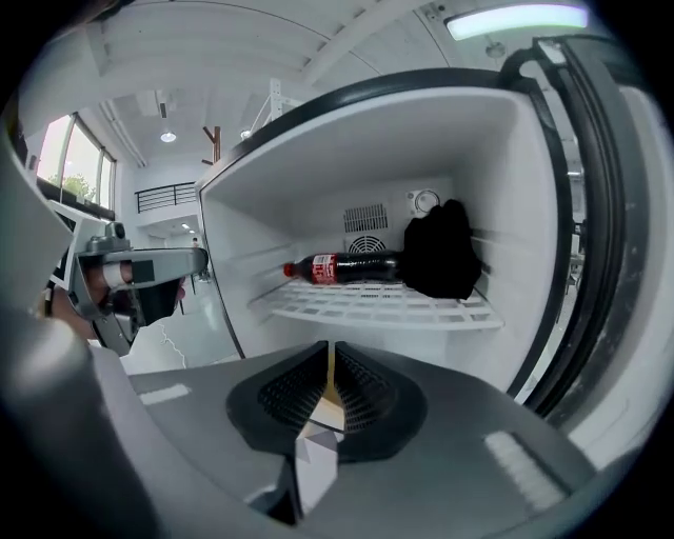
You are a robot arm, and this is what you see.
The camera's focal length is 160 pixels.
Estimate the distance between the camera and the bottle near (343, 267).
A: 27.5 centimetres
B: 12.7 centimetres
A
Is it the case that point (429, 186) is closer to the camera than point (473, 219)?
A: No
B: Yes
A
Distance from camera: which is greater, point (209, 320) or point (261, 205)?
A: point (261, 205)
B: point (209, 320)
B
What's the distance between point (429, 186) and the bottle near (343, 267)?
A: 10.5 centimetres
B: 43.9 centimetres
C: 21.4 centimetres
C
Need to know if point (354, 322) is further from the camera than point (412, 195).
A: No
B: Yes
A
